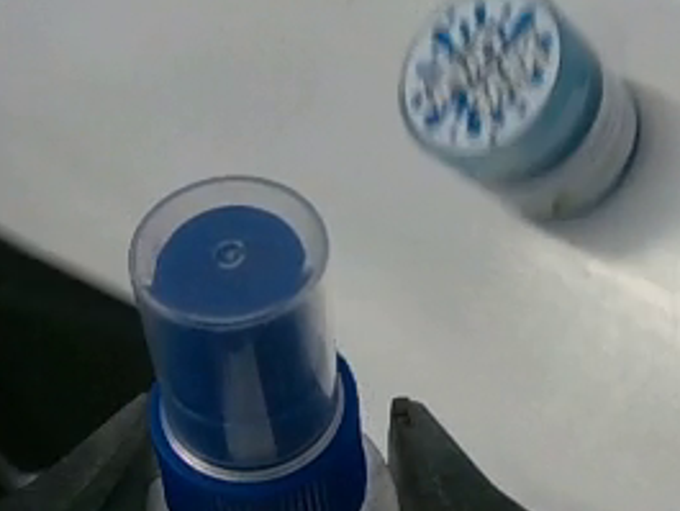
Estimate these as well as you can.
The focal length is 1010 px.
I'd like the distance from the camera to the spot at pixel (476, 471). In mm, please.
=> About 111 mm
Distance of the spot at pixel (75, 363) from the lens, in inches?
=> About 7.7 in
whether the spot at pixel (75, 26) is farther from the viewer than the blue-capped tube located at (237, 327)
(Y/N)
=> Y
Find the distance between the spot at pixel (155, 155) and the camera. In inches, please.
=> About 20.7 in
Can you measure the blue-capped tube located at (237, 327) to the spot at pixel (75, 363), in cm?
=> About 11.6 cm
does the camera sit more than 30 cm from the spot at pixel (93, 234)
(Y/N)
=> Y
